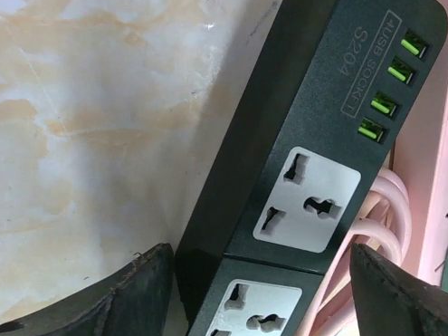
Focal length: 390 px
<question>Relative to the pink plastic power strip seen at [430, 161], is steering to the left a move toward or away from it?</question>
<answer>away from</answer>
<question>Would a block dropped immediately to the image-right of the pink plastic power strip seen at [430, 161] crowd the space between the pink plastic power strip seen at [430, 161] and the black power strip seen at [356, 37]?</question>
<answer>no</answer>
<question>Reading the photo as a north-up map, which of the pink plastic power strip seen at [430, 161] or the black power strip seen at [356, 37] would you reach first when walking in from its northern edge?</question>
<answer>the black power strip</answer>
